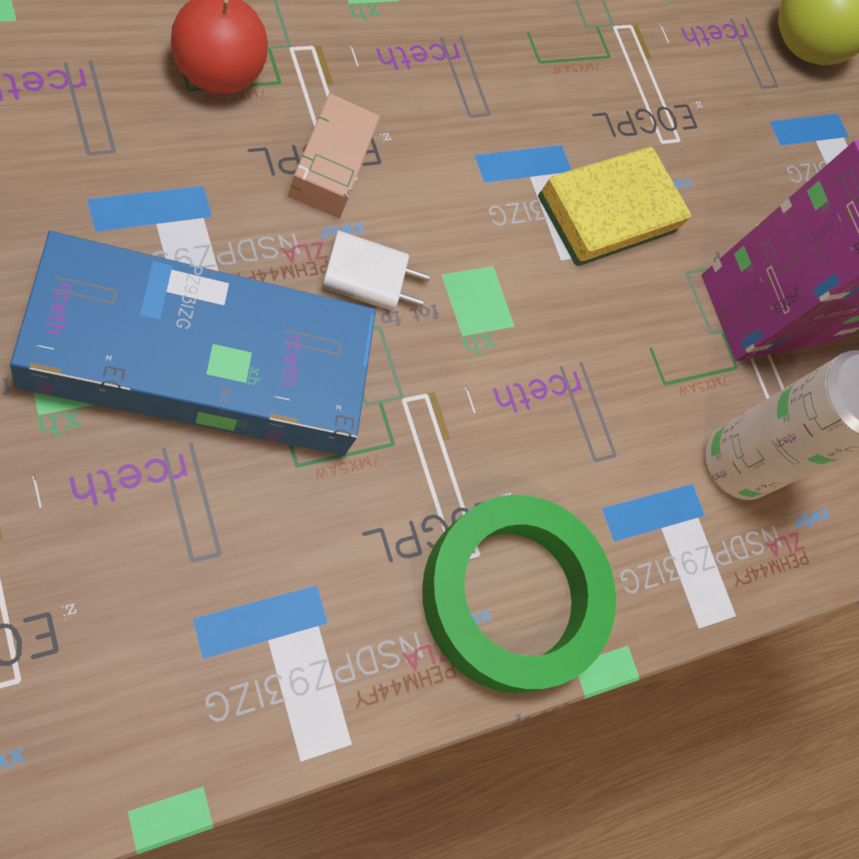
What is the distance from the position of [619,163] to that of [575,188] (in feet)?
0.143

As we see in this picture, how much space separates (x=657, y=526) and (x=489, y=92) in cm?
32.8

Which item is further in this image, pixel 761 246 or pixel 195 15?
pixel 761 246

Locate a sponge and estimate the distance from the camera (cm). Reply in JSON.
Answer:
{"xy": [613, 205], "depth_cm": 69.3}

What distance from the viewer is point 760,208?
0.764 m

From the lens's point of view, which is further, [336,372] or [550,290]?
[550,290]

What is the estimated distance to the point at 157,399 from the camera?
550mm

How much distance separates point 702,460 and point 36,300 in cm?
42.2

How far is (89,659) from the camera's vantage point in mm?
525

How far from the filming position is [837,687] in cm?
152.9

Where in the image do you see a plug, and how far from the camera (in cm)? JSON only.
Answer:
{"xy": [368, 271], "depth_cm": 63.2}

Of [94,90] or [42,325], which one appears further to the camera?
[94,90]

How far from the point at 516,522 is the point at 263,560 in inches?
5.80

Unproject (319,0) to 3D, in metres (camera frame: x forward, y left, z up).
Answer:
(0.708, 0.077, 0.299)

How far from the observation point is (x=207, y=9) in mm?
613

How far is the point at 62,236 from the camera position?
0.558m

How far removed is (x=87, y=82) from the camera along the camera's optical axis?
2.081ft

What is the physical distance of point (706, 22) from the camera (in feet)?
2.668

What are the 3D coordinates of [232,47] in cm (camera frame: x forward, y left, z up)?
(61.5, 11.9, 23.1)
